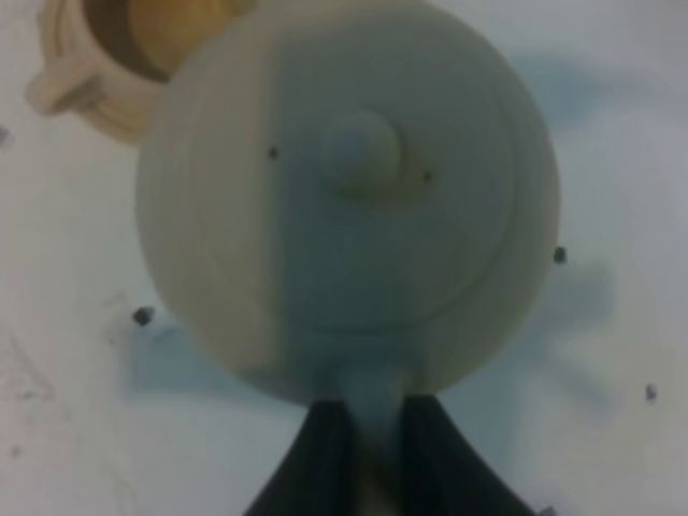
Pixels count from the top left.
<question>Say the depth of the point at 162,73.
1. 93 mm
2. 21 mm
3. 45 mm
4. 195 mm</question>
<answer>4. 195 mm</answer>
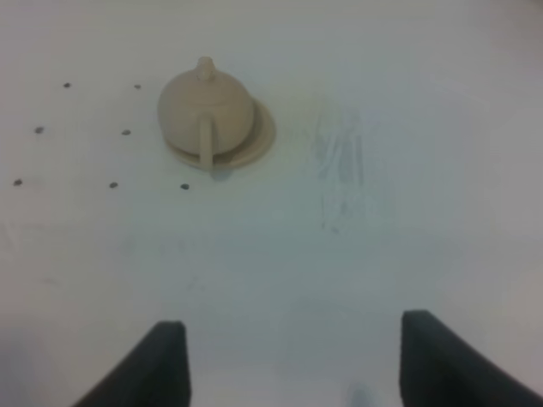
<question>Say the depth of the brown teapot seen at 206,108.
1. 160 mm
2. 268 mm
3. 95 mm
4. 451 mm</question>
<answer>4. 451 mm</answer>
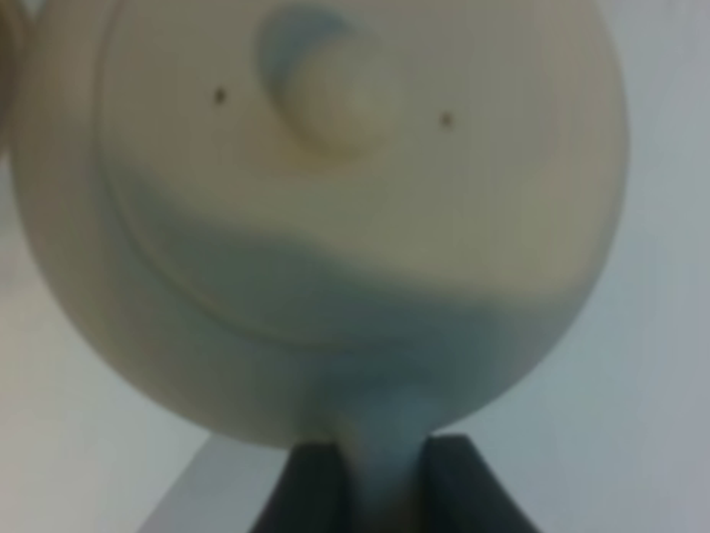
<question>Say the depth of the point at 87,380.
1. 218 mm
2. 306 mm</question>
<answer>2. 306 mm</answer>
